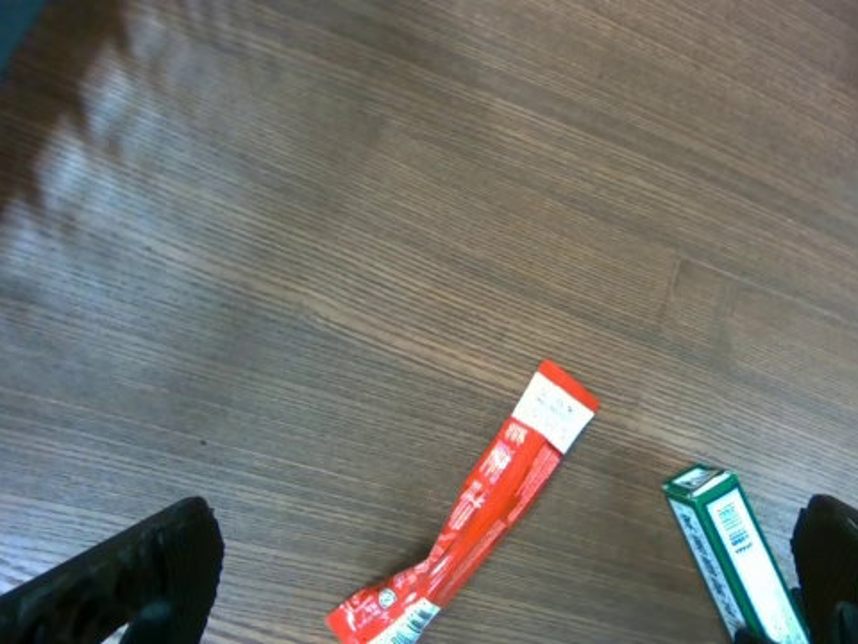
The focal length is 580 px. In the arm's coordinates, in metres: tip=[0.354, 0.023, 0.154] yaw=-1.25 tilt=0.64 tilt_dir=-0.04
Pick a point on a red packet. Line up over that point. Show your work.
Red packet: at (388, 610)
Where the gripper would land: (408, 449)
Gap right in the picture ~ -0.007 m
Gap up in the picture ~ -0.065 m
Picture right, in the arm's axes = (cos(yaw), sin(yaw)) = (cos(-1.25), sin(-1.25)) = (0.315, -0.949)
Picture up, in the arm's axes = (-sin(yaw), cos(yaw)) = (0.949, 0.315)
Move = gap right * picture right + gap up * picture up = -0.007 * (0.315, -0.949) + (-0.065) * (0.949, 0.315) = (-0.064, -0.014) m
Target = tip + move = (0.354, 0.023) + (-0.064, -0.014) = (0.290, 0.009) m
Distance to move = sqrt((-0.064)**2 + (-0.014)**2) = 0.066 m
Lined up before the move (within 0.02 m)? 0.066 >= 0.02, so no
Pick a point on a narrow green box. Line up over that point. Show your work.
Narrow green box: at (710, 507)
Where the gripper would land: (408, 449)
Gap right in the picture ~ 0.128 m
Gap up in the picture ~ -0.024 m
Picture right, in the arm's axes = (cos(yaw), sin(yaw)) = (cos(-1.25), sin(-1.25)) = (0.315, -0.949)
Picture up, in the arm's axes = (-sin(yaw), cos(yaw)) = (0.949, 0.315)
Move = gap right * picture right + gap up * picture up = 0.128 * (0.315, -0.949) + (-0.024) * (0.949, 0.315) = (0.018, -0.129) m
Target = tip + move = (0.354, 0.023) + (0.018, -0.129) = (0.372, -0.106) m
Distance to move = sqrt(0.018**2 + (-0.129)**2) = 0.130 m
Lined up before the move (within 0.02 m)? 0.130 >= 0.02, so no
